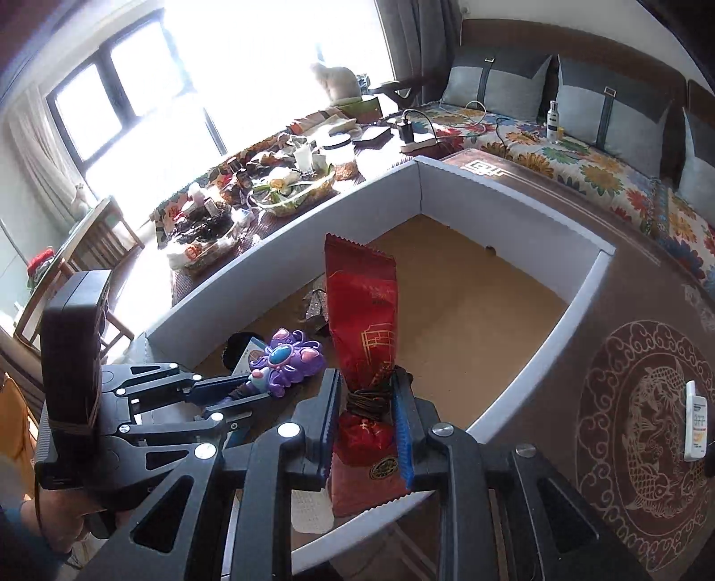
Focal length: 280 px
> Work out how far the red snack packet at pixel (362, 313) is from the camera's viewpoint.
A. 0.060 meters B. 0.117 meters
B.
> Let me know the depth of the spot at (505, 423).
A. 1.098 meters B. 0.278 meters C. 0.552 meters D. 0.140 meters
D.
> Give the 3D distance separating the spot at (503, 363) and the red snack packet at pixel (362, 313).
A. 0.384 meters B. 0.114 meters C. 0.210 meters
C.
> Depth order question: does the spot at (503, 363) come after the spot at (213, 204) going away from the camera?
A. Yes B. No
B.
